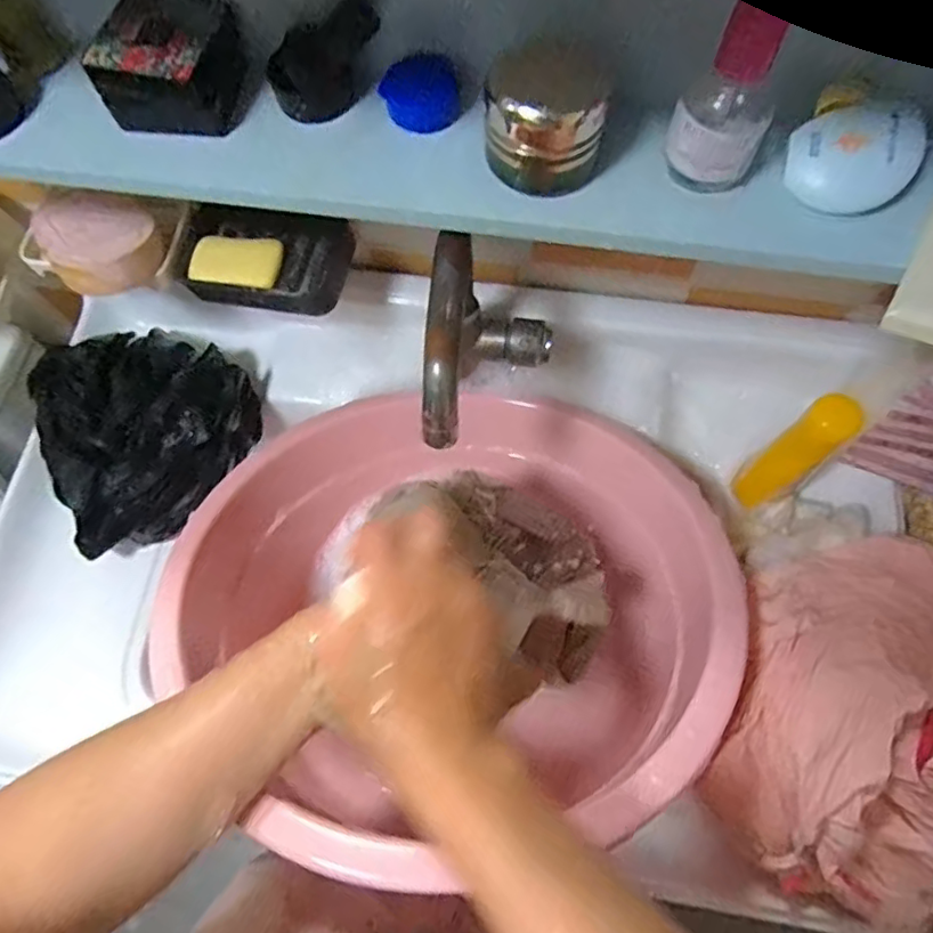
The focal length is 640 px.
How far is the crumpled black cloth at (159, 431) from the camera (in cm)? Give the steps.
Endpoints: (42, 458), (261, 402)
True size ≈ 20.8 cm
Size in pixels = √((261 − 42)² + (458 − 402)²) = 226 px
Distance from the camera = focal length × true size ÷ size in pixels = 640 × 20.8 ÷ 226 = 58.9 cm
